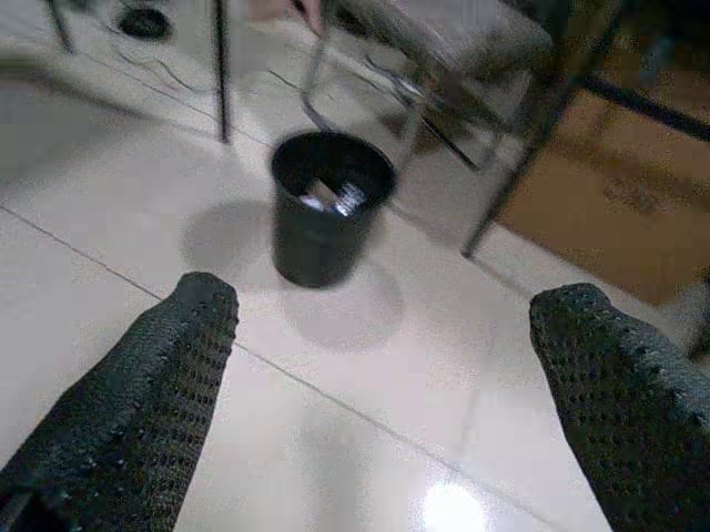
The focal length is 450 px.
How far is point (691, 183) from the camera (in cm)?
89.2
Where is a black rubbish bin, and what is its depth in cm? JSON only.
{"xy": [318, 244], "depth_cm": 82.6}
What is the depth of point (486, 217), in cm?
99.8
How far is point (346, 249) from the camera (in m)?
0.852
